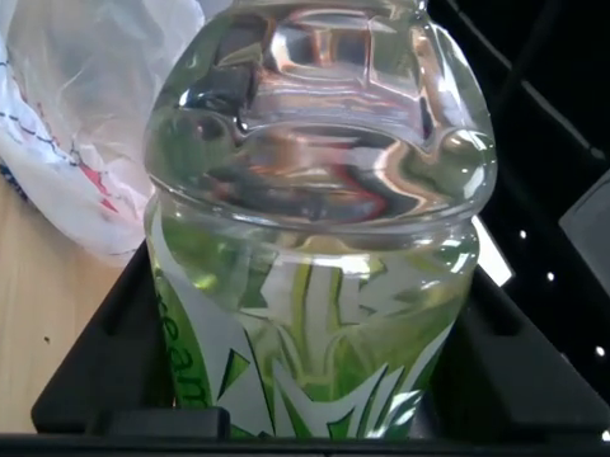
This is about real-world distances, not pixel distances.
The spot at pixel (597, 236) and the spot at pixel (54, 189) sit about 3.58 m from each other.
In camera coordinates, the spot at pixel (111, 114) has a depth of 0.44 m.
In this image, the depth of the spot at pixel (597, 236) is roughly 3.07 m.
Looking at the spot at pixel (585, 231) and the spot at pixel (54, 189), the one further back is the spot at pixel (585, 231).
